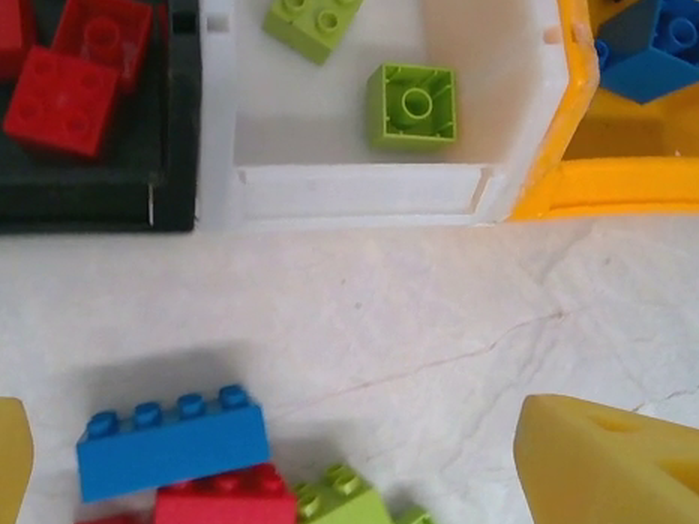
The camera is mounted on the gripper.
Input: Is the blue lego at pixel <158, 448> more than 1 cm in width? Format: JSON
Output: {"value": true}
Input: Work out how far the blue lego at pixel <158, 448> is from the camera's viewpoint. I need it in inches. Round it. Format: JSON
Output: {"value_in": 8}
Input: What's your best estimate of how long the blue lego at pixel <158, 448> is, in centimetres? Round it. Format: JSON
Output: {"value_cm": 6}
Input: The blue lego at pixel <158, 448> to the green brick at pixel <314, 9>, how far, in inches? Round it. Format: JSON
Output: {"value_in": 7}
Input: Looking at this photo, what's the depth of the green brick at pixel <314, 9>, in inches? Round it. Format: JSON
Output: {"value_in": 10}
